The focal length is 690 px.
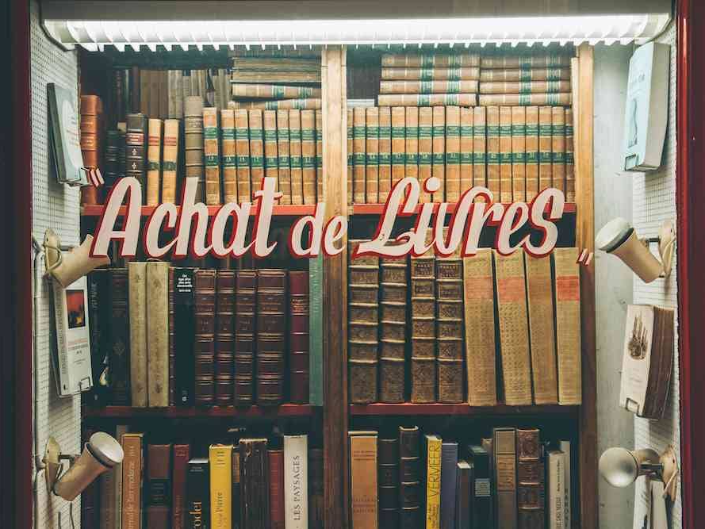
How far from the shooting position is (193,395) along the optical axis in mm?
1593

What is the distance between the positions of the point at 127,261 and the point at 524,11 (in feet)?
3.34

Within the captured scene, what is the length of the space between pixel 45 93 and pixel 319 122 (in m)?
0.60

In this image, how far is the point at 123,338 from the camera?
62.0 inches

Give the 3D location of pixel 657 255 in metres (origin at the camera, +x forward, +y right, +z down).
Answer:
(1.49, 0.66, -0.02)

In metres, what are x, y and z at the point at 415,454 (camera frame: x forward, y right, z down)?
(1.63, 0.15, 0.45)

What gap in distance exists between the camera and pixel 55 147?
1499mm

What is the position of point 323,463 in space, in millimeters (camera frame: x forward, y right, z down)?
(1647, -70, 478)

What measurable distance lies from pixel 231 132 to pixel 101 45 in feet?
1.11

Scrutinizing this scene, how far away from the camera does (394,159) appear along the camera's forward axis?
159 centimetres

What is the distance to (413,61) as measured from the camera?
5.26 feet

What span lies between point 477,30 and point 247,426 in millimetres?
1042

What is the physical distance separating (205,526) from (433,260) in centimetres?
82

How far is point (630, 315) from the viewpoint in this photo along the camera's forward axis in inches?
60.6

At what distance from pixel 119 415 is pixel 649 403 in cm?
119

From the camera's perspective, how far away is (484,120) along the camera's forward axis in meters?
1.59

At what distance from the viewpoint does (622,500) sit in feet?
5.22

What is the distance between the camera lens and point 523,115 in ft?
5.23

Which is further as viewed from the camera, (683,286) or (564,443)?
(564,443)
